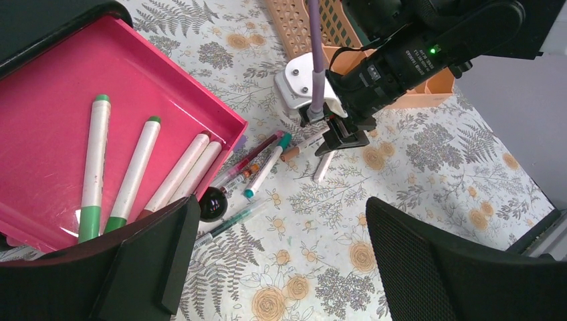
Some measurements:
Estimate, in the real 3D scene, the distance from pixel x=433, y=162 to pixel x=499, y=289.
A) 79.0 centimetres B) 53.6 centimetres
B)
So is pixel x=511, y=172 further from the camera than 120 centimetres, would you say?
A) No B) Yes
A)
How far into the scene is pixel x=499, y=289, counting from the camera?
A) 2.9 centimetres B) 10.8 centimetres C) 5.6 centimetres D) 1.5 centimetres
C)
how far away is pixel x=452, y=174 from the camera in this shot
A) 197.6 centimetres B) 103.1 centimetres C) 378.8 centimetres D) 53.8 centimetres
D)
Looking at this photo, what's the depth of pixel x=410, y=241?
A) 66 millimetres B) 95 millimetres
B)
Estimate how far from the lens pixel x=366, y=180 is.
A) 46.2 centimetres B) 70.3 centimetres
A)
